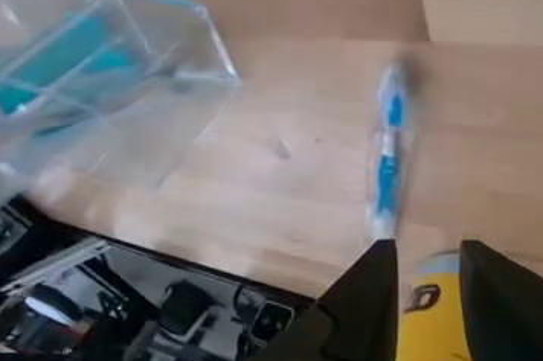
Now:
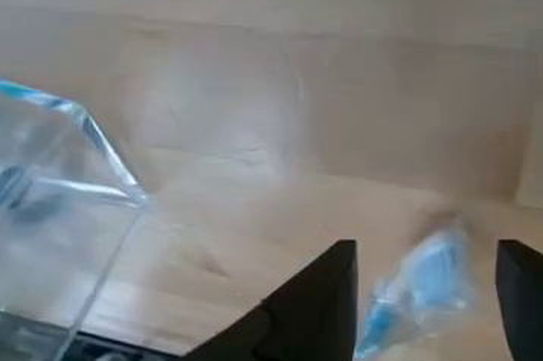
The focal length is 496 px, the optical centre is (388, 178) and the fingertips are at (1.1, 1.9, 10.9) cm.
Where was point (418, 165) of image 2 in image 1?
[371, 21]
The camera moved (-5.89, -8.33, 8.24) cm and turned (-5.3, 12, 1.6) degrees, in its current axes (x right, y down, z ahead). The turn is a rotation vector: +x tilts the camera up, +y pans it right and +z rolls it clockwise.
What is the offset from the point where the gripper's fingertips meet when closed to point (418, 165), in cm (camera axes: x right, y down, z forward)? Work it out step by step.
Same point in image 1: (371, 21)
Lens distortion: small
Without the rotation = (371, 21) rotated by (5.3, -12, -1.6) degrees = (257, -35)
Shift in y = -35 - 165 = -200 px
Pixels from centre = -35 - 178 = -213 px
Depth = (focal length * move down - pixels from centre * move ahead) / shift = (496 * (-8.33) - (-213) * 8.24) / (-200) = (-4131.68 - (-1755.12)) / (-200) = -2376.56 / (-200) = 11.9 cm
Right of the camera = (x - centre x) * depth / focal length = (418 - 388) * 11.9 / 496 = 0.7 cm
Down from the camera = (y - centre y) * depth / focal length = (165 - 178) * 11.9 / 496 = -0.3 cm
From the fingertips = (right, down, depth) - fingertips = (0.7, -0.3, 11.9) - (1.1, 1.9, 10.9) = (-0.4, -2.2, 1.0) cm
If I closed now, would that point be between the fingertips? no
